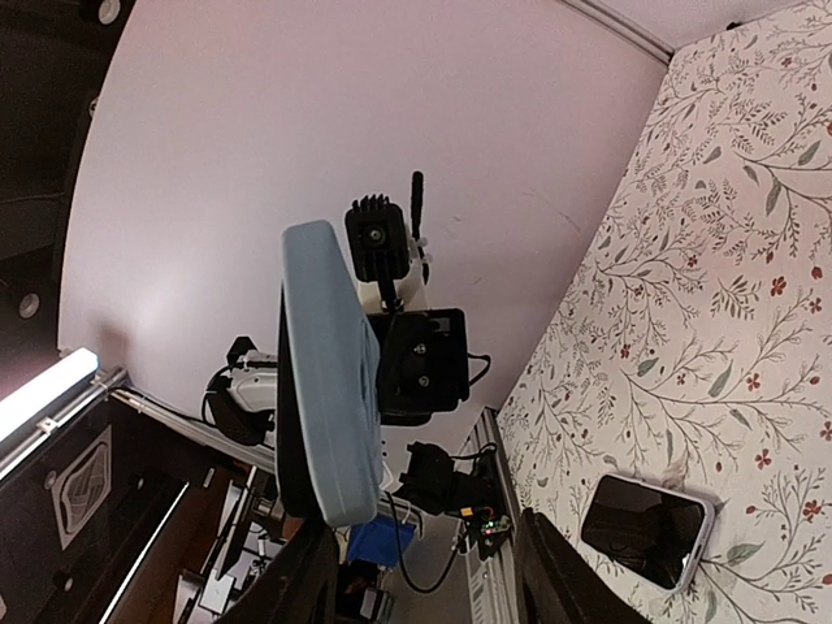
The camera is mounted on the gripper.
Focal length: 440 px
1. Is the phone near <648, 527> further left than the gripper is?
No
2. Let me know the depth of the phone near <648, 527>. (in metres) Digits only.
0.296
